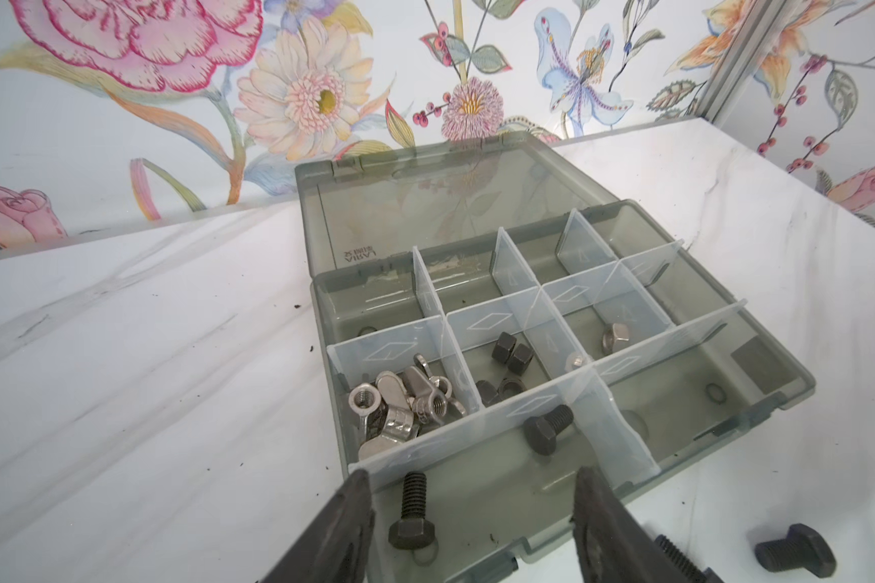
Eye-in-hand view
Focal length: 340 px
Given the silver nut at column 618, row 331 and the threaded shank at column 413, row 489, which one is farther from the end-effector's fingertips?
The silver nut.
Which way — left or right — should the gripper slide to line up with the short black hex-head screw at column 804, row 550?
Right.
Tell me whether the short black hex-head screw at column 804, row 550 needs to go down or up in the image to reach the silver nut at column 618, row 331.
Up.
